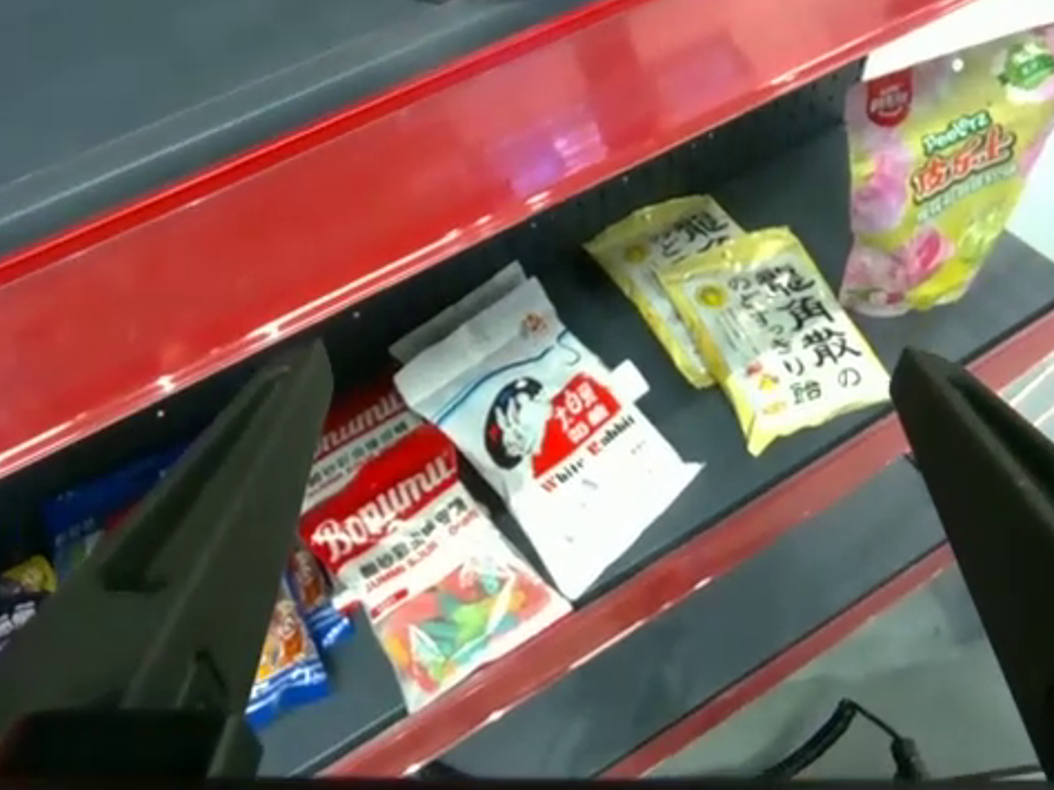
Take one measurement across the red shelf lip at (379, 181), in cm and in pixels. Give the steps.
Physical size ≈ 3.8 cm
Edge pixels: (346, 113), (421, 268)
Size in pixels = √((421 − 346)² + (268 − 113)²) = 172 px
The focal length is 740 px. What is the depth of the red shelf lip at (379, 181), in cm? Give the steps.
Distance from the camera = focal length × physical size ÷ size in pixels = 740 × 3.8 ÷ 172 = 16.3 cm
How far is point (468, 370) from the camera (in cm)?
56.6
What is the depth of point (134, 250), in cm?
15.3
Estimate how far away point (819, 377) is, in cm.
56.7
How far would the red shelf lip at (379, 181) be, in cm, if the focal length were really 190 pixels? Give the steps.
Distance from the camera = focal length × physical size ÷ size in pixels = 190 × 3.8 ÷ 172 = 4.2 cm
